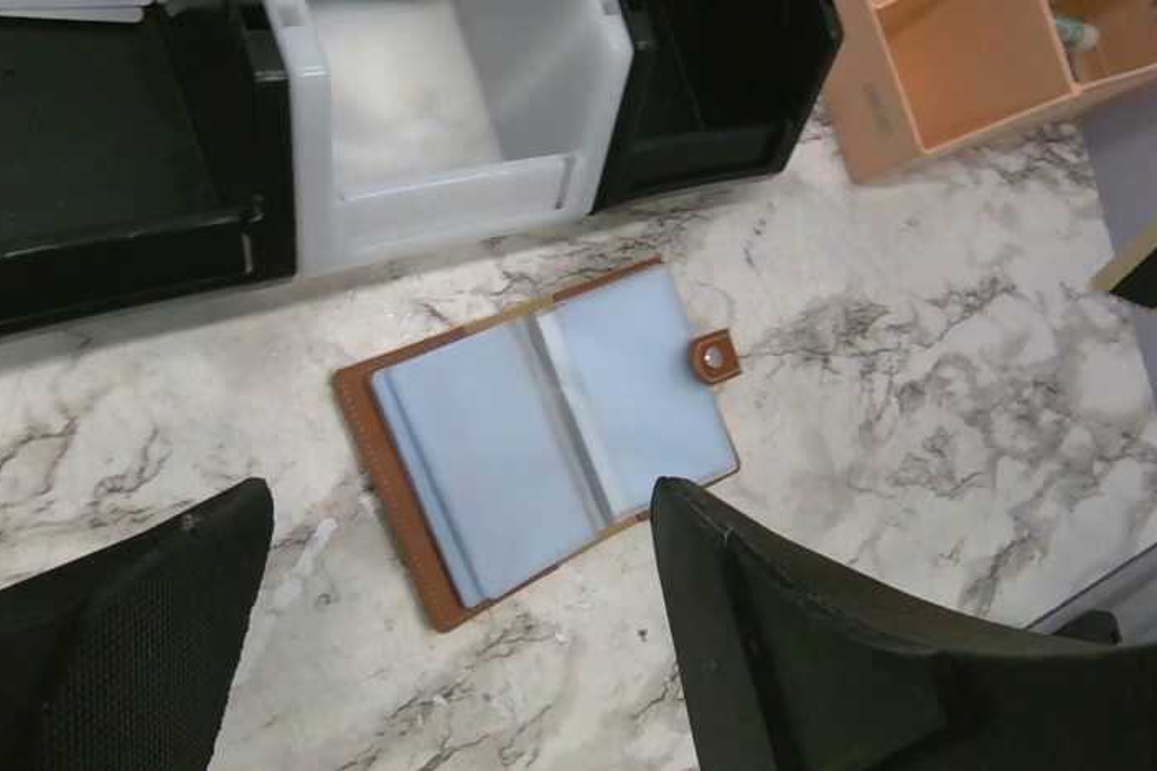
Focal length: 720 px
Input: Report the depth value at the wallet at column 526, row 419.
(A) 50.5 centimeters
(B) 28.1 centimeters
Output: (B)
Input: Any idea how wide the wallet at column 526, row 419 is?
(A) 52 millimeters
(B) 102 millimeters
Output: (B)
